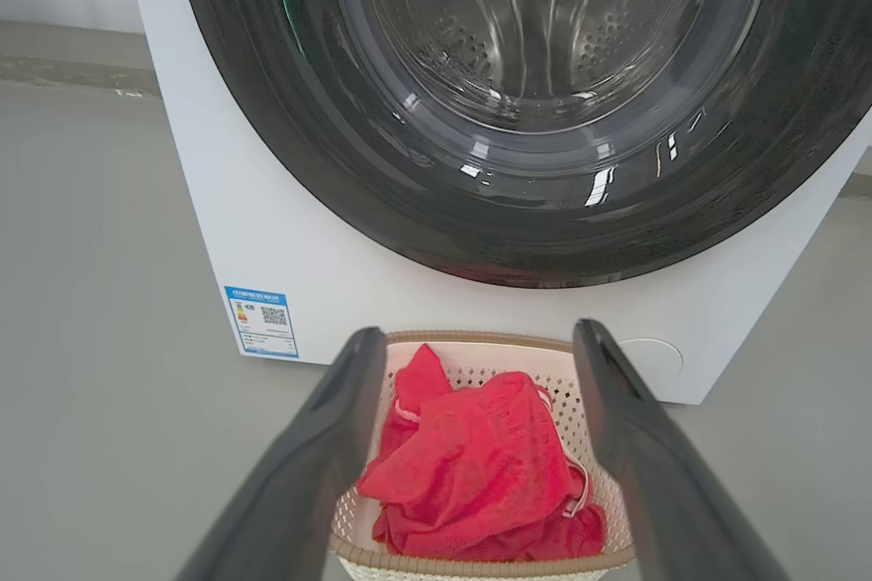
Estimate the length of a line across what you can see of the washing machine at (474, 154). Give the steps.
True span ≈ 55.6 cm
Edge pixels: (179, 154), (860, 154)
Span in pixels = 860 - 179 = 681 px
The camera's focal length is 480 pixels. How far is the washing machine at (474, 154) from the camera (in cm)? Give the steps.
Depth = focal length · true span / span in pixels = 480 · 55.6 / 681 = 39.2 cm
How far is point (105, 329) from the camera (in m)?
0.57
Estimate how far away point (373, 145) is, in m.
0.36
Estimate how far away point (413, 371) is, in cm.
45.7
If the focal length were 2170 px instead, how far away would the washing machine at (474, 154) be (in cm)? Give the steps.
Depth = focal length · true span / span in pixels = 2170 · 55.6 / 681 = 177.2 cm
